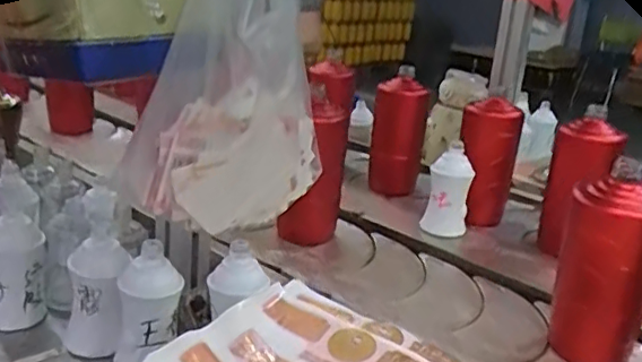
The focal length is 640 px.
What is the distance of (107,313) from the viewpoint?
56.4 centimetres

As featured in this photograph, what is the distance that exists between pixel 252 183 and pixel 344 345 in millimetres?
156

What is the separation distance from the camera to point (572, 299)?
59.9cm

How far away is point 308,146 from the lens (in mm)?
598

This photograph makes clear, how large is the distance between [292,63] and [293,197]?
0.138m

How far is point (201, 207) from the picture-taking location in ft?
1.758

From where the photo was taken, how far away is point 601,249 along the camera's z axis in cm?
57.0

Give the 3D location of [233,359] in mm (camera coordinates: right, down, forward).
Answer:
(-70, 142, 512)

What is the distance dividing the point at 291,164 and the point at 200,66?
118 millimetres

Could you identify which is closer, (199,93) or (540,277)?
(199,93)

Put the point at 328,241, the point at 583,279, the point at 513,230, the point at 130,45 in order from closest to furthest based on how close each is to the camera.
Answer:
1. the point at 130,45
2. the point at 583,279
3. the point at 328,241
4. the point at 513,230

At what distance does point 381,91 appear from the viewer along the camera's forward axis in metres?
0.963

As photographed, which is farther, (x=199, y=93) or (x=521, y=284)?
(x=521, y=284)

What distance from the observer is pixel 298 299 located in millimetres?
591

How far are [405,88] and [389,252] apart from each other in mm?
307

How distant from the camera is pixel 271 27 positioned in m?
0.488

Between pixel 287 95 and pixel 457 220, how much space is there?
0.388m

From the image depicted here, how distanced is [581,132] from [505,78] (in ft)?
0.944

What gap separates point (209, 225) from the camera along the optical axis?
1.810 feet

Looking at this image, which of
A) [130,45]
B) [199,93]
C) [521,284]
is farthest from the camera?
[521,284]

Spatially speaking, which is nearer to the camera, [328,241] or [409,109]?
[328,241]

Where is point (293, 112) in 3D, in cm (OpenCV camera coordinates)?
(-2.4, -5.8, 54.6)

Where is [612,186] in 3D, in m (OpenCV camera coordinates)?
(0.257, 0.004, 0.568)
